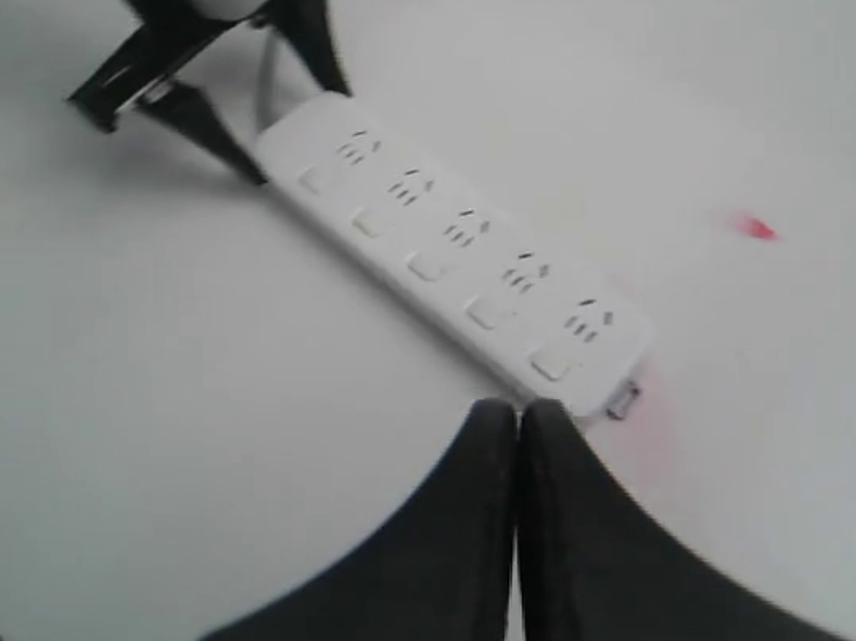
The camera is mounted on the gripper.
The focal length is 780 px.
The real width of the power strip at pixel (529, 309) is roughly 68 mm.
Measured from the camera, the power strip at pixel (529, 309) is 399 mm away.
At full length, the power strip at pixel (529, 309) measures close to 257 mm.
